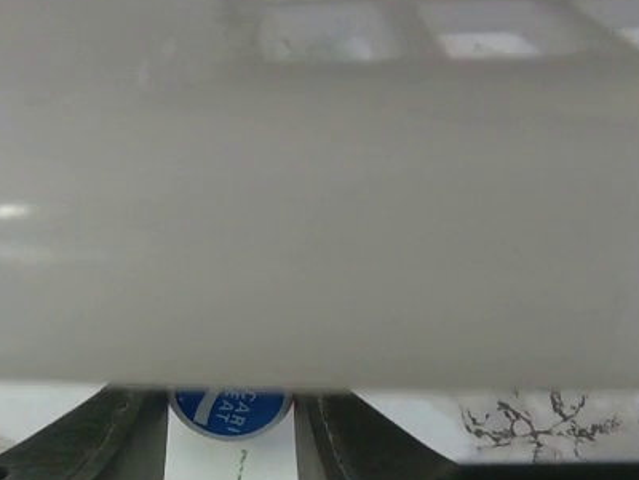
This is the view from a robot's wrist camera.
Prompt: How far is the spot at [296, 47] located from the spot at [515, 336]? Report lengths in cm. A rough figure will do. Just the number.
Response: 8

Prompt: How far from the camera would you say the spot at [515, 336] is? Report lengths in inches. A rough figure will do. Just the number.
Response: 6

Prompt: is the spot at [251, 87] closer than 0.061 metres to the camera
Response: no

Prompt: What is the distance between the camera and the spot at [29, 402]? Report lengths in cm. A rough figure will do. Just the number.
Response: 15

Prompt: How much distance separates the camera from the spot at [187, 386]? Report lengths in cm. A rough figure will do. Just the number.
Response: 14

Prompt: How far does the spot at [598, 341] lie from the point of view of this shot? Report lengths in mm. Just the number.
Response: 153

